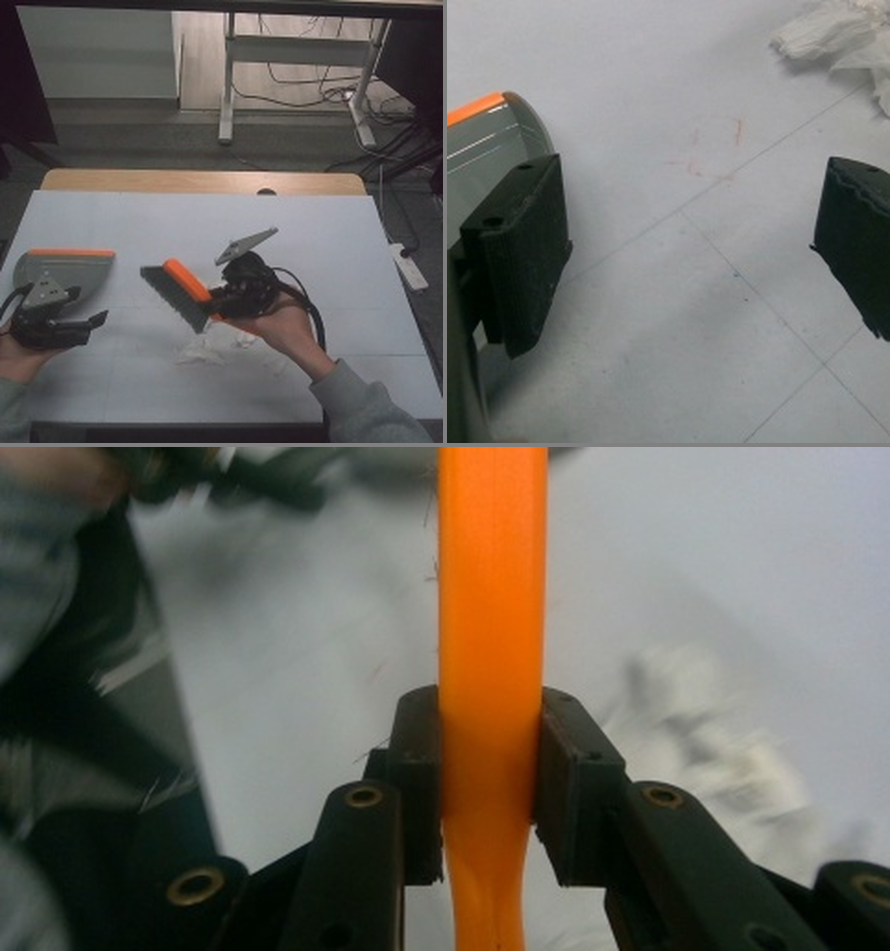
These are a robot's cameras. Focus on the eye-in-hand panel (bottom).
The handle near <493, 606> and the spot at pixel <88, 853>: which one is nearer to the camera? The handle near <493, 606> is nearer the lens.
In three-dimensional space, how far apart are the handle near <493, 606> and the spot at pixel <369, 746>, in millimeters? The distance is about 170 millimeters.
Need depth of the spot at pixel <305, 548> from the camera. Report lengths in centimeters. Depth: 31.5 centimeters.
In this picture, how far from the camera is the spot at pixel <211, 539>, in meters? Looks like 0.337 meters.
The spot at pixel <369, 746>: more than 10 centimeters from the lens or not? Yes
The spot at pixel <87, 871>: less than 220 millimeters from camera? No
